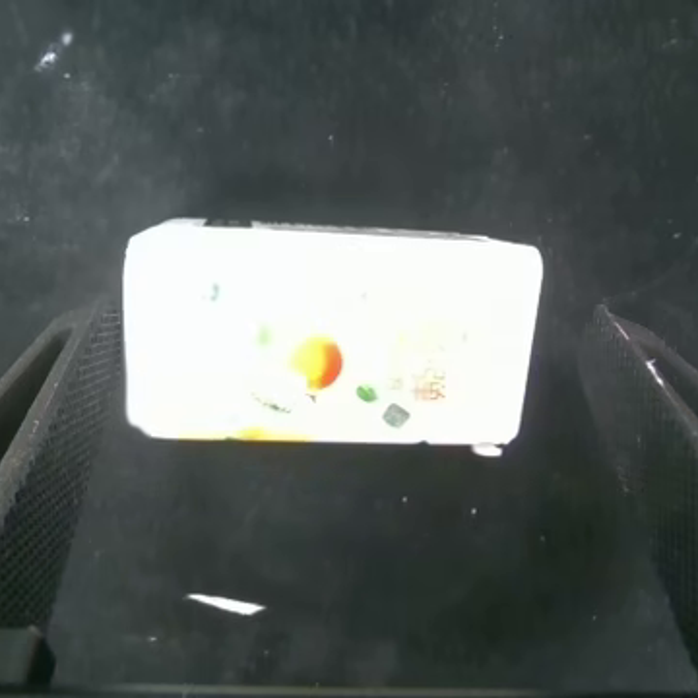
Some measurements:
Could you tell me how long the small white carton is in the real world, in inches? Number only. 3
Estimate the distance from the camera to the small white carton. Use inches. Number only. 5
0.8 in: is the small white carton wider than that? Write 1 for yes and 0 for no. 1
